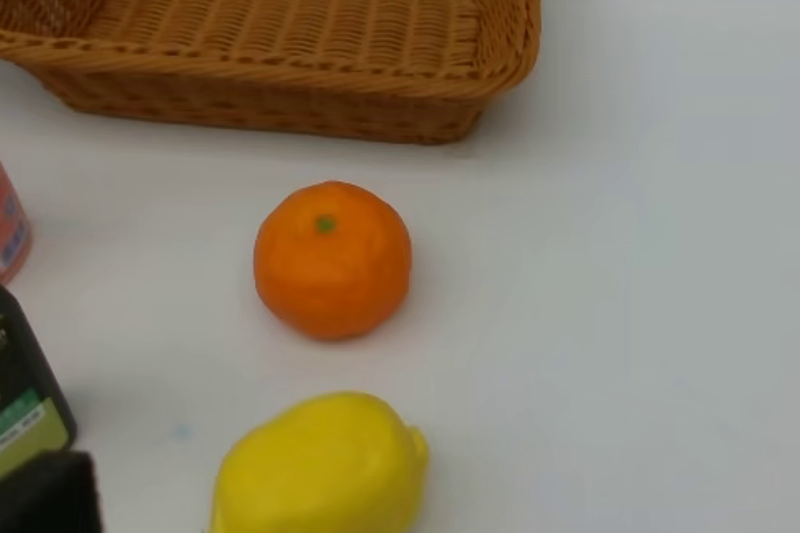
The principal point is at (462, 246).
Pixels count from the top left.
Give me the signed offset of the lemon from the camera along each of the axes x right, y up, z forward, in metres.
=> (-0.052, -0.088, 0.355)
